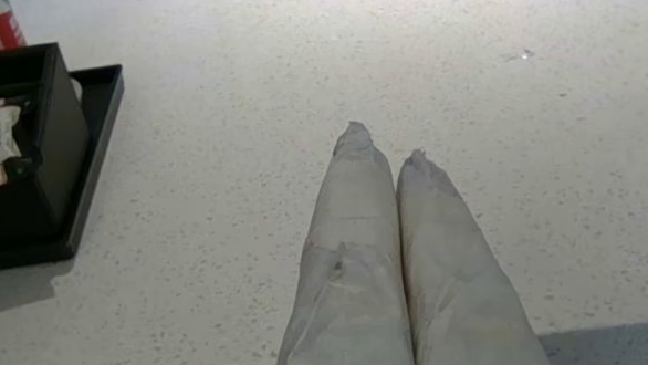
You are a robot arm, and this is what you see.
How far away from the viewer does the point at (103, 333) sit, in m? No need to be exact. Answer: 0.39
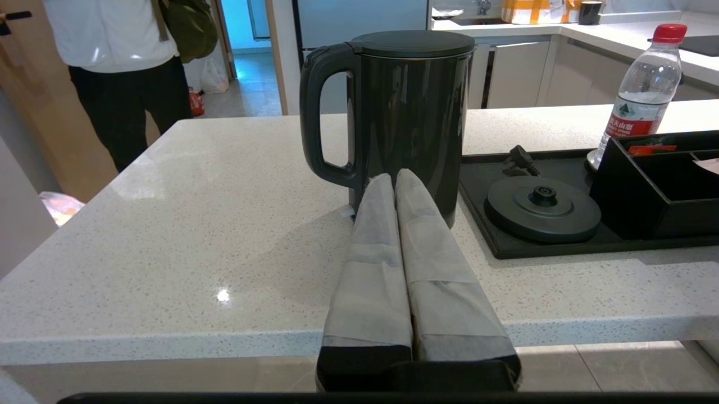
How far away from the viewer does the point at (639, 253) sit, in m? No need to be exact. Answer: 0.44
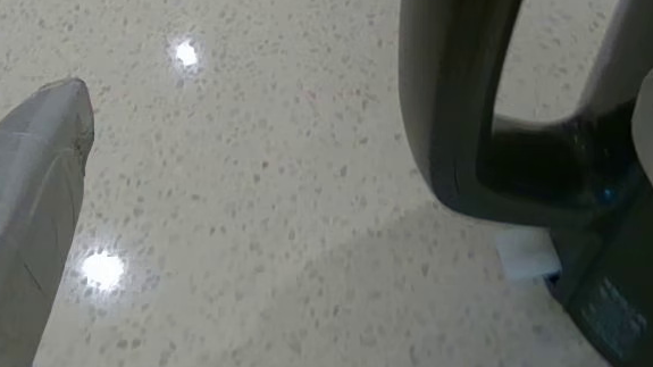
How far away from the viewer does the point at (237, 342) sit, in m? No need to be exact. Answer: 0.28
